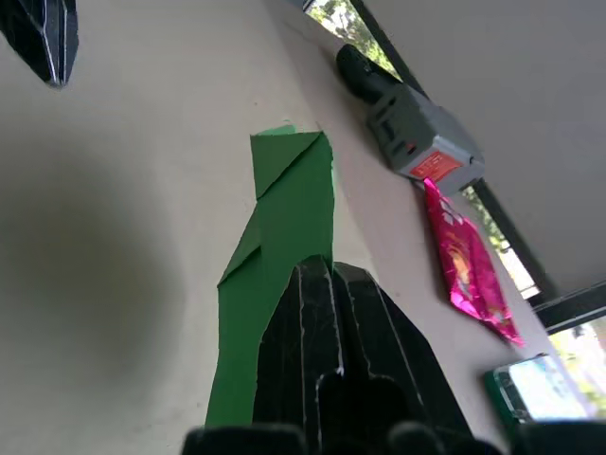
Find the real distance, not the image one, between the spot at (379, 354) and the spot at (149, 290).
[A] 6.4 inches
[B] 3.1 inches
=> A
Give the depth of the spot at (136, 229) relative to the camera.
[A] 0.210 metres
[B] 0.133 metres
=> A
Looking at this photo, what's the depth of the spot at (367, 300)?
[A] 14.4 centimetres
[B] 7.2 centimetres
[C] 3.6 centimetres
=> B
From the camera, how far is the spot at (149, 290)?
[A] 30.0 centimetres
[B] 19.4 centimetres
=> B
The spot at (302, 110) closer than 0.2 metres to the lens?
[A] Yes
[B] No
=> B
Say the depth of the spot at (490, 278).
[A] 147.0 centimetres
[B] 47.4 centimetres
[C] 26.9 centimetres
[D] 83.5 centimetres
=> B
